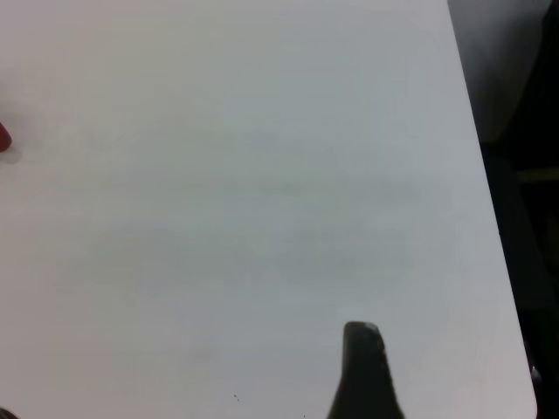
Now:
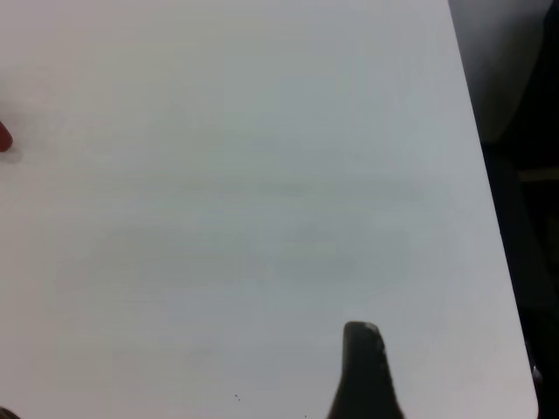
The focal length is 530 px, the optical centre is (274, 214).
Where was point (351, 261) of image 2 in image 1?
[350, 261]
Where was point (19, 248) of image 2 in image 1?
[18, 248]
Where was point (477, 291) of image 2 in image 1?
[475, 291]
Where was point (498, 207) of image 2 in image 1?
[497, 207]
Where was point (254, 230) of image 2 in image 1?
[253, 230]
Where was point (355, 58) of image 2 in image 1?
[353, 58]
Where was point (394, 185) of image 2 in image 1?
[392, 185]
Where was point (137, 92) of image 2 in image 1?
[136, 92]
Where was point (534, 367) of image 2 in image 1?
[533, 367]
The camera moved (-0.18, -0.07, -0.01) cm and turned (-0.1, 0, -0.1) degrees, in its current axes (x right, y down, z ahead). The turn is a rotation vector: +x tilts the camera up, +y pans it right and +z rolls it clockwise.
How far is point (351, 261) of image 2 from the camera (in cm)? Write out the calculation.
Match in image 1: (350, 261)
Lens distortion: small
Without the rotation = (350, 261) rotated by (0.1, 0, 0.1) degrees = (350, 260)
Shift in x = 350 − 351 = -1 px, too small to triangulate
Depth ≈ 51.3 cm
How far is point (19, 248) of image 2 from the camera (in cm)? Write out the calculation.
Match in image 1: (18, 248)
Lens distortion: small
Without the rotation = (18, 248) rotated by (0.1, 0, 0.1) degrees = (18, 247)
Shift in x = 18 − 19 = -1 px, too small to triangulate
Depth ≈ 51.2 cm
